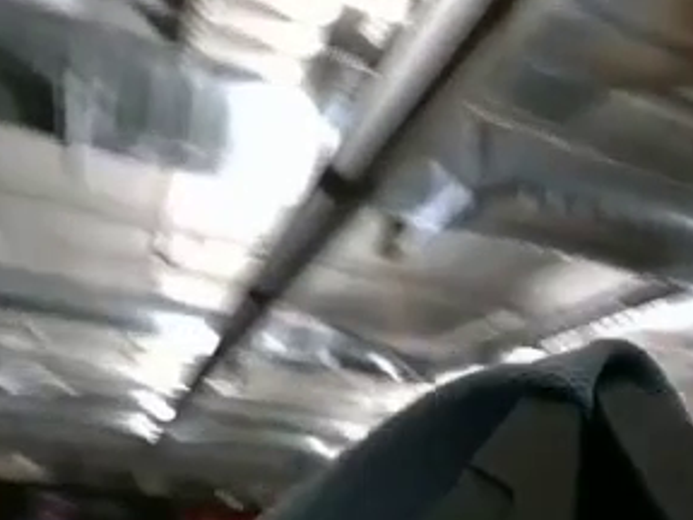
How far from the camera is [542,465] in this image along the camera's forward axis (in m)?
0.072

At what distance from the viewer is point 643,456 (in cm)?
7.2

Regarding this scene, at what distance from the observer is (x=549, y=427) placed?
0.081 meters

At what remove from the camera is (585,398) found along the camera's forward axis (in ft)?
0.293

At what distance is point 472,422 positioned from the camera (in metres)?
0.104

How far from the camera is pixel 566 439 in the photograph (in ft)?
0.257
